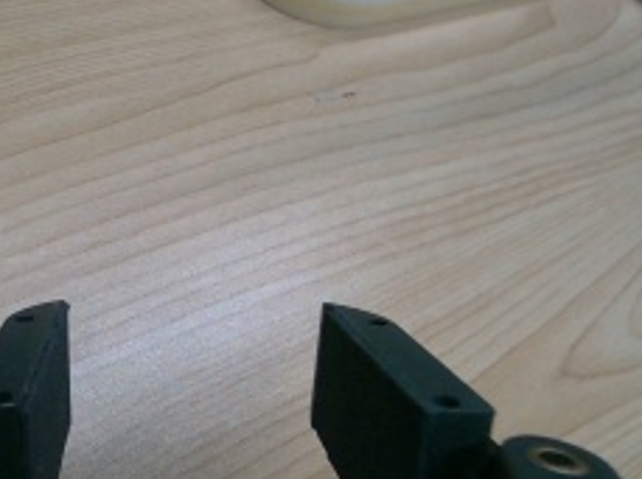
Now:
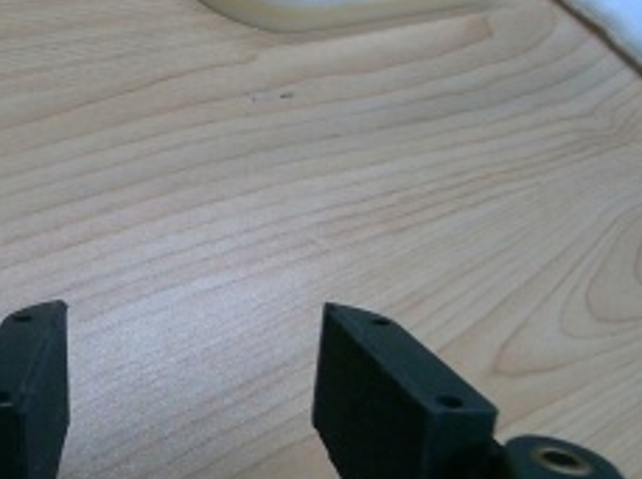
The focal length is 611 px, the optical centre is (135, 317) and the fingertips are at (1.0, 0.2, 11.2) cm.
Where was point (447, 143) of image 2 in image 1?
[511, 140]
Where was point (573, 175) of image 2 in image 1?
[640, 170]
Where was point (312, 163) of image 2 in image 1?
[377, 164]
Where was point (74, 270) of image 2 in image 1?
[153, 275]
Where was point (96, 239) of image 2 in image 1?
[172, 244]
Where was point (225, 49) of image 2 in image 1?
[286, 48]
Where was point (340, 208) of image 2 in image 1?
[406, 210]
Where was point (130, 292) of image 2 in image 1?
[207, 297]
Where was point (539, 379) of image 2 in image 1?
[609, 381]
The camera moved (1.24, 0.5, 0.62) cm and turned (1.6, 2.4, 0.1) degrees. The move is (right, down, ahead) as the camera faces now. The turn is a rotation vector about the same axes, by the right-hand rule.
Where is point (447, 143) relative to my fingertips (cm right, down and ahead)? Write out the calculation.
In image 1: (511, 140)
Lens distortion: small
Without the rotation = (511, 140) rotated by (-1.6, -2.4, -0.1) degrees = (474, 162)
Disparity in x = 474 - 447 = 27 px
Pixels from centre = 474 - 135 = 339 px
Depth = (focal length * move right - pixels from centre * move ahead) / disparity = (611 * 1.24 - 339 * 0.62) / 27 = (757.64 - 210.18) / 27 = 547.46 / 27 = 20.3 cm
Right of the camera = (x - centre x) * depth / focal length = (447 - 135) * 20.3 / 611 = 10.4 cm
Down from the camera = (y - centre y) * depth / focal length = (143 - 317) * 20.3 / 611 = -5.8 cm
From the fingertips = (right, down, depth) - fingertips = (10.4, -5.8, 20.3) - (1.0, 0.2, 11.2) = (9.4, -6.0, 9.1) cm
Would closing now pinch that exact spot? no
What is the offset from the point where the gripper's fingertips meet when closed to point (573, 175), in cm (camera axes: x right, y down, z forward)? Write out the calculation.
In image 1: (640, 170)
Lens distortion: small
Without the rotation = (640, 170) rotated by (-1.6, -2.4, -0.1) degrees = (595, 192)
Disparity in x = 595 - 573 = 22 px
Pixels from centre = 595 - 135 = 460 px
Depth = (focal length * move right - pixels from centre * move ahead) / disparity = (611 * 1.24 - 460 * 0.62) / 22 = (757.64 - 285.2) / 22 = 472.44 / 22 = 21.5 cm
Right of the camera ~ 15.6 cm
Down from the camera ~ -5.1 cm
From the fingertips = (right, down, depth) - fingertips = (15.6, -5.1, 21.5) - (1.0, 0.2, 11.2) = (14.6, -5.3, 10.3) cm
Would closing now pinch that exact spot? no
